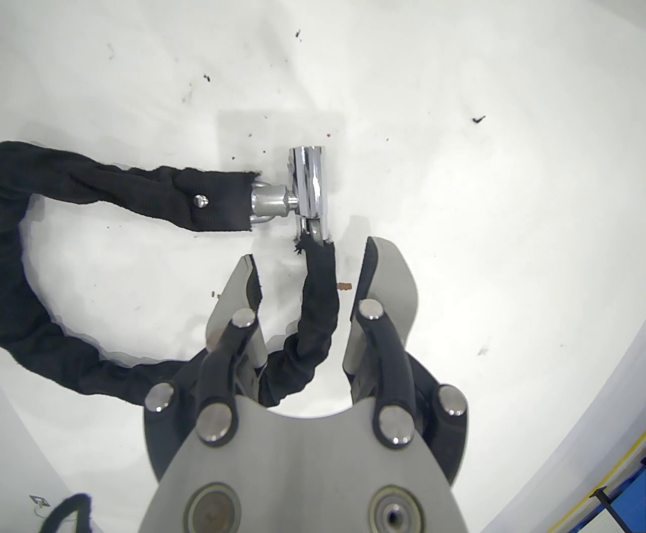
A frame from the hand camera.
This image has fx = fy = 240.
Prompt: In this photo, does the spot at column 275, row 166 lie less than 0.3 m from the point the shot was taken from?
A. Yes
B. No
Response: A

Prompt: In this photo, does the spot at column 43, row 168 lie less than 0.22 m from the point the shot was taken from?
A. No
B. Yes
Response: B

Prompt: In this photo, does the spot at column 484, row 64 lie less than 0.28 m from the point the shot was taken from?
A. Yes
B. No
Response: A

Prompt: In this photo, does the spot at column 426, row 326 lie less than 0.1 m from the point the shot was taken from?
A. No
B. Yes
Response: A

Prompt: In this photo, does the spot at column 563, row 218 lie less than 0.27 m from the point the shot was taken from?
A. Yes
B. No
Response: A

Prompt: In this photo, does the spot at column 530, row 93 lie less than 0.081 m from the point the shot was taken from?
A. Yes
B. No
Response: B

